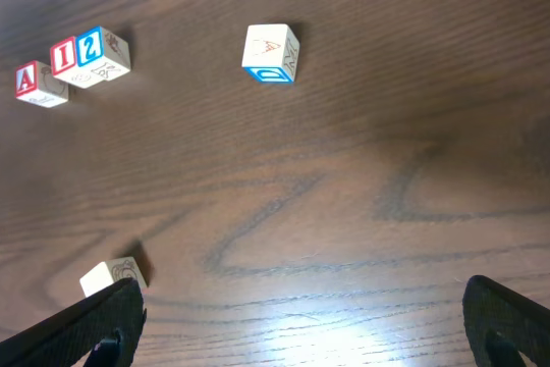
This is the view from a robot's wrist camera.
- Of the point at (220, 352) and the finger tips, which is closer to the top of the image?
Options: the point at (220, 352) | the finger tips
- the finger tips
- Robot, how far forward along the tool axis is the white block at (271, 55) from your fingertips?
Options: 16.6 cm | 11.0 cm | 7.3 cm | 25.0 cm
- 16.6 cm
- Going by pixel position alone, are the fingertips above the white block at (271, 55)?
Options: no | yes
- no
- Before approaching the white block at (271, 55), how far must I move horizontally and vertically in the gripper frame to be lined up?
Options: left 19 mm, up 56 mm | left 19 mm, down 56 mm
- left 19 mm, up 56 mm
